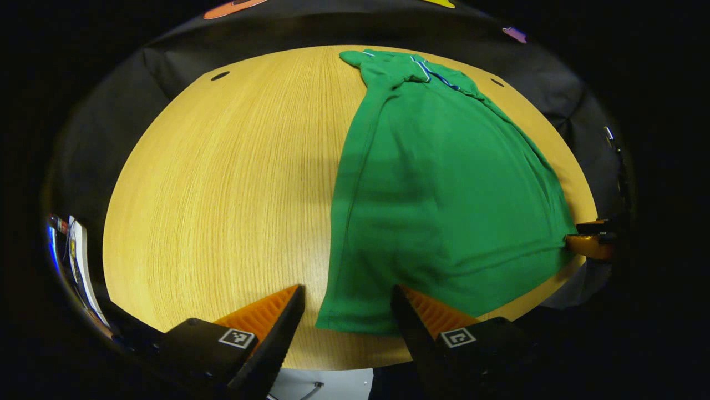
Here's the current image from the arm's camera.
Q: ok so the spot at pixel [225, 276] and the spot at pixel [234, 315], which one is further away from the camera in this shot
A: the spot at pixel [225, 276]
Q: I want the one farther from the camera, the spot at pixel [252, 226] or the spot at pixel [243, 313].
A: the spot at pixel [252, 226]
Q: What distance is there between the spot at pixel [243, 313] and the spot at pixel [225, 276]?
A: 2.8 inches
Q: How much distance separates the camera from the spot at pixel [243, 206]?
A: 5.8 inches
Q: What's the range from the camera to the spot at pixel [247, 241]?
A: 5.4 inches
